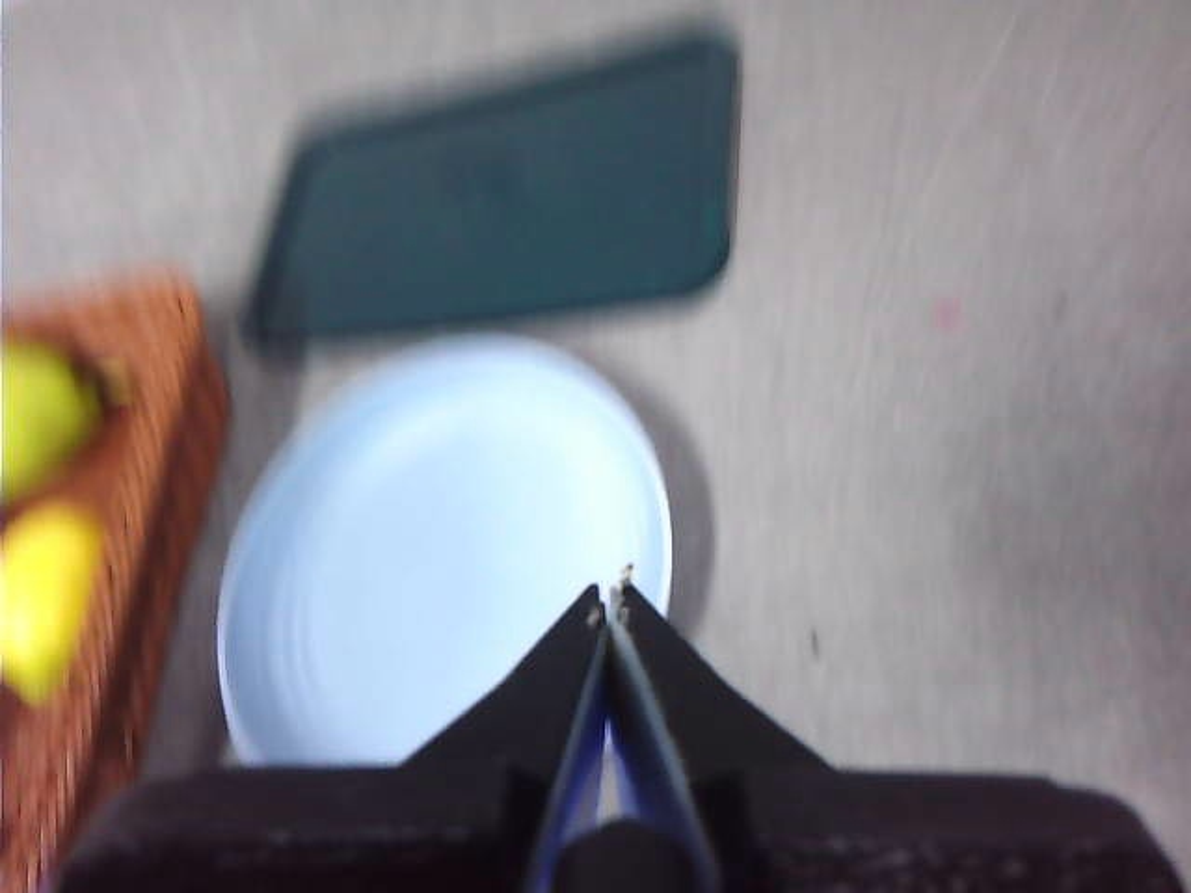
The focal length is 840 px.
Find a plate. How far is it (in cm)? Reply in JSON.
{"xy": [449, 540], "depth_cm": 36.0}
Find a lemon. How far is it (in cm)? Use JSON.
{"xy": [47, 596], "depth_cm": 36.7}
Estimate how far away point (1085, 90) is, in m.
0.33
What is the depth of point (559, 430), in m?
0.36
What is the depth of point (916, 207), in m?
0.34
